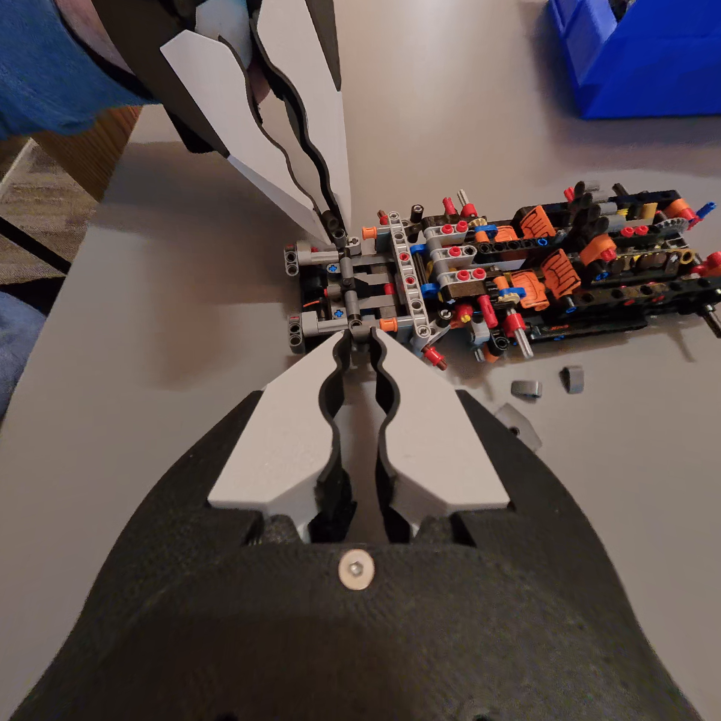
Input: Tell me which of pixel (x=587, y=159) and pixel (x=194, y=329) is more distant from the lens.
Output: pixel (x=587, y=159)
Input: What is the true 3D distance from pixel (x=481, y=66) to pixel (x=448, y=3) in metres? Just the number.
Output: 0.115
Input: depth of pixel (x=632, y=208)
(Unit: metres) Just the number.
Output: 0.173
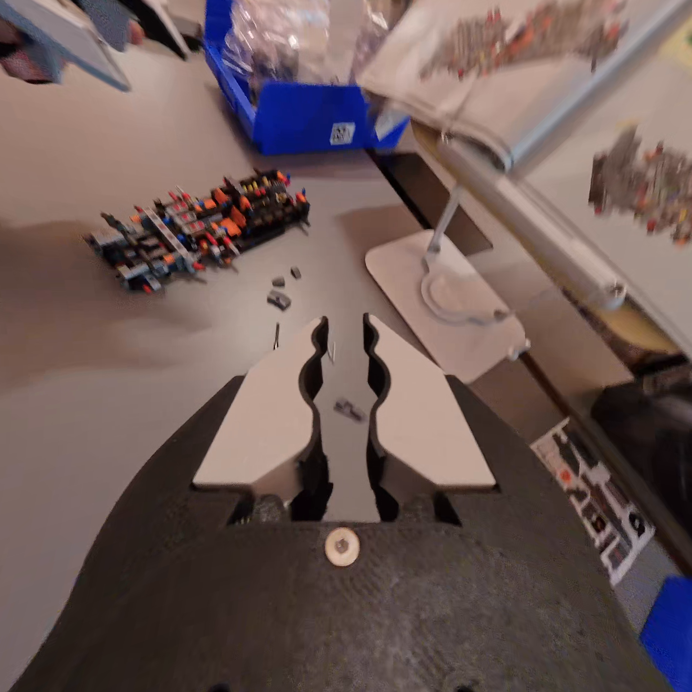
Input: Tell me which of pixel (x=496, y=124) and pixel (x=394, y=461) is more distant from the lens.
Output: pixel (x=496, y=124)
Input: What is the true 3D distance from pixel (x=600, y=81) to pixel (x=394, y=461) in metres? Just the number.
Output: 0.337
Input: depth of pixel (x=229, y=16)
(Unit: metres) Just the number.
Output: 0.439
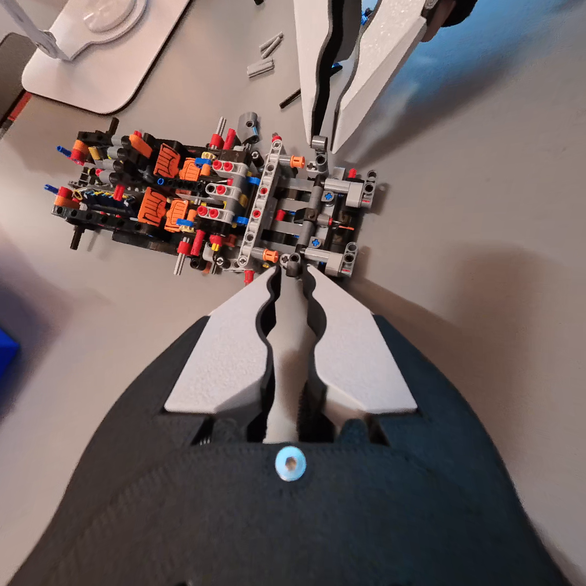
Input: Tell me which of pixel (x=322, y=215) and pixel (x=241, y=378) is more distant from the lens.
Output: pixel (x=322, y=215)
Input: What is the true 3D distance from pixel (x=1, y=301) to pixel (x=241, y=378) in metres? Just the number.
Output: 0.295
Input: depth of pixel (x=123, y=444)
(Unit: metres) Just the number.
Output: 0.056
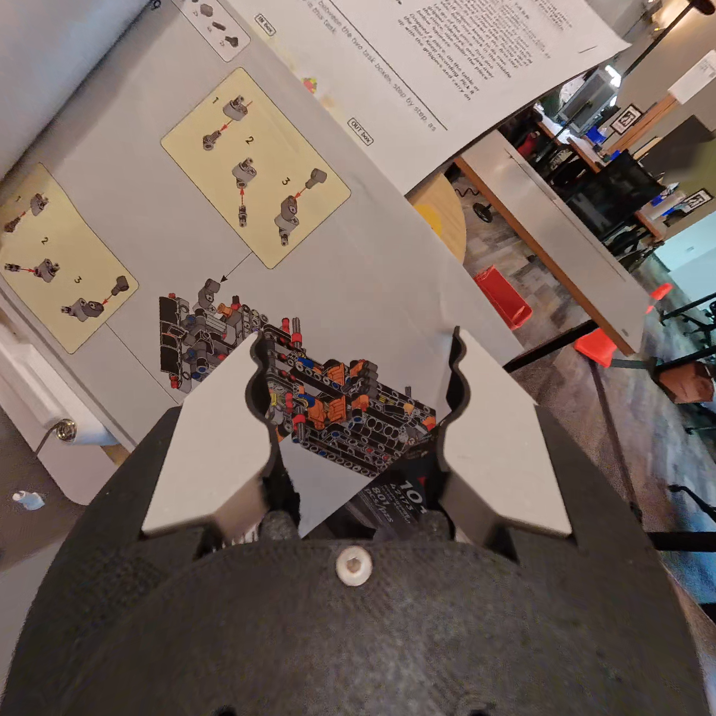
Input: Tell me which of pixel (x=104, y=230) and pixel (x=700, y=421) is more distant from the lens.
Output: pixel (x=700, y=421)
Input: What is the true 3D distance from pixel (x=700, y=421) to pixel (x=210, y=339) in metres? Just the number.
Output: 4.707
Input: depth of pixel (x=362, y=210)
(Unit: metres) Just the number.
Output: 0.144
